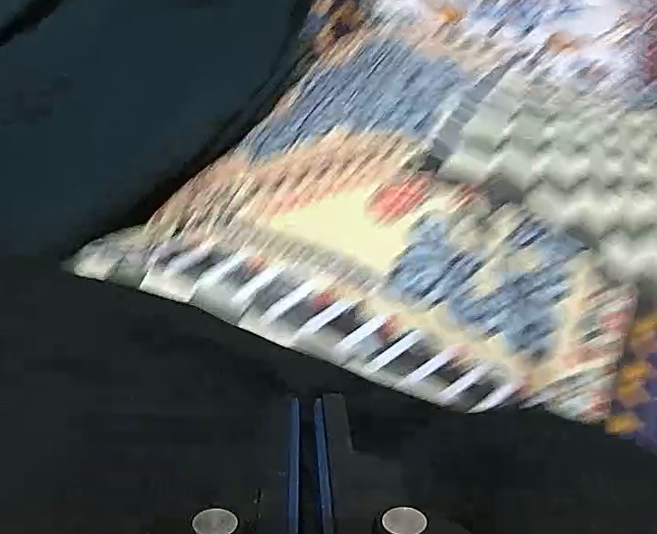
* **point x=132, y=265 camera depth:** 16.6 centimeters.
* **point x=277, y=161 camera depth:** 18.9 centimeters.
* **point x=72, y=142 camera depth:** 25.0 centimeters.
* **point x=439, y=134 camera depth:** 18.8 centimeters.
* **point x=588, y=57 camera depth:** 34.4 centimeters.
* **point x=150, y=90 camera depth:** 27.6 centimeters.
